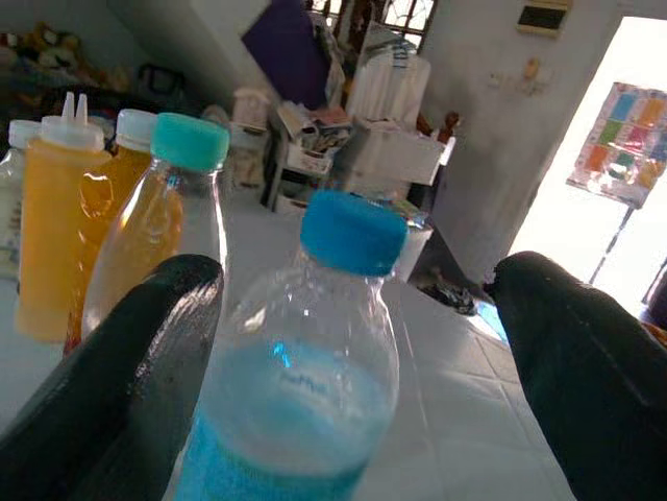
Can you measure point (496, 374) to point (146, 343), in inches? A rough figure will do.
The actual distance between point (496, 374) and point (146, 343) is close to 21 inches.
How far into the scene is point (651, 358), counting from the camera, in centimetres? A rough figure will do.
Measured from the camera, point (651, 358) is 6 centimetres away.
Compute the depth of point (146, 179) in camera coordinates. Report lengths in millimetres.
Along the camera's viewing axis, point (146, 179) is 172 millimetres out.
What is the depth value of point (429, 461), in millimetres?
Point (429, 461) has a depth from the camera of 337 millimetres.
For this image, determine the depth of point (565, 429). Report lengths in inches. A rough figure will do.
The depth of point (565, 429) is 3 inches.
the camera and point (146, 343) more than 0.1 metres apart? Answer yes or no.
no
